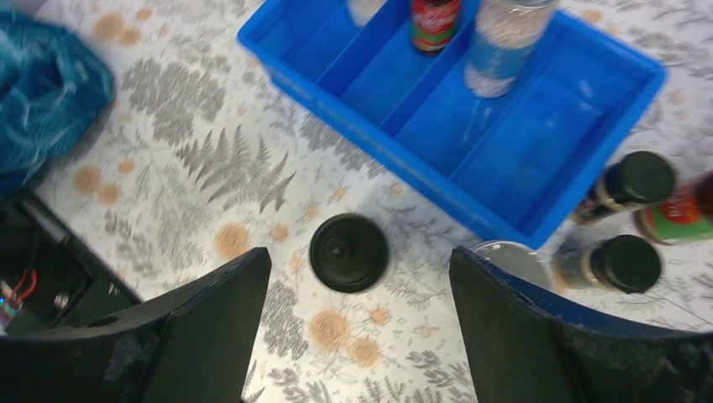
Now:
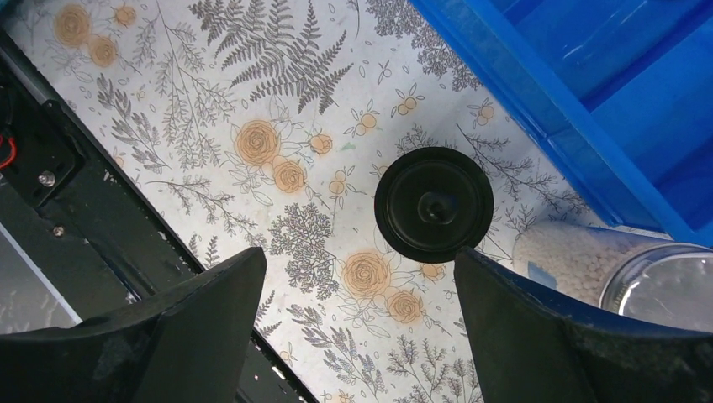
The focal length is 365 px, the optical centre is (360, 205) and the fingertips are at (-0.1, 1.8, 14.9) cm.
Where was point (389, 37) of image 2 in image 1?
[318, 150]
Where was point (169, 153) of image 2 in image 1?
[163, 260]
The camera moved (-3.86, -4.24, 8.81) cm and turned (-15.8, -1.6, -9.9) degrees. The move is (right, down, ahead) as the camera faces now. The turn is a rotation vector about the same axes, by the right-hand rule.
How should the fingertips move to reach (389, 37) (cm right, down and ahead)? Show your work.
Same point in image 1: (318, 150)
Lens distortion: small
Without the rotation = (318, 150) rotated by (15.8, 1.6, 9.9) degrees = (345, 34)
Shift in x = 345 − 389 = -44 px
Pixels from centre = 345 − 360 = -15 px
Depth = (focal length × move right − pixels from centre × move ahead) / shift = (365 × (-3.86) − (-15) × 8.81) / (-44) = (-1408.9 − (-132.15)) / (-44) = -1276.75 / (-44) = 29.0 cm
Right of the camera = (x − centre x) × depth / focal length = (389 − 360) × 29.0 / 365 = 2.3 cm
Down from the camera = (y − centre y) × depth / focal length = (37 − 205) × 29.0 / 365 = -13.3 cm
From the fingertips = (right, down, depth) − fingertips = (2.3, -13.3, 29.0) − (-0.1, 1.8, 14.9) = (2.4, -15.1, 14.1) cm
Would the fingertips close on that exact spot? no
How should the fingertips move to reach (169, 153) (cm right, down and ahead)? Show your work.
Same point in image 1: (163, 260)
Lens distortion: small, but the point shifts too little to triangulate reliably
Depth by eye ≈ 32.9 cm
Right of the camera = (x − centre x) × depth / focal length = (169 − 360) × 32.9 / 365 = -17.2 cm
Down from the camera = (y − centre y) × depth / focal length = (153 − 205) × 32.9 / 365 = -4.7 cm
From the fingertips = (right, down, depth) − fingertips = (-17.2, -4.7, 32.9) − (-0.1, 1.8, 14.9) = (-17.1, -6.5, 18.0) cm
Would the fingertips close on that exact spot? no
